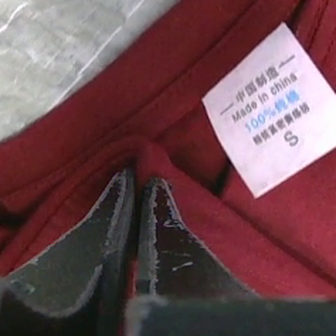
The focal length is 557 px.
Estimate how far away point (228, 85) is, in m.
0.148
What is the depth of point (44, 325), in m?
0.042
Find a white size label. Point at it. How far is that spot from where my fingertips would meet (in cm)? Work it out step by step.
Where the fingertips would meet: at (143, 188), depth ≈ 14.9 cm
White size label: at (278, 109), depth ≈ 14.0 cm
Forward = object depth − fingertip depth = 14.0 − 14.9 = -0.9 cm
Right of the fingertips ≈ 3.4 cm
Down from the fingertips ≈ -2.1 cm
Total distance = √(forward² + right² + down²) = √((-0.9)² + 3.4² + (-2.1)²) = 4.1 cm
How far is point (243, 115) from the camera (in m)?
0.144
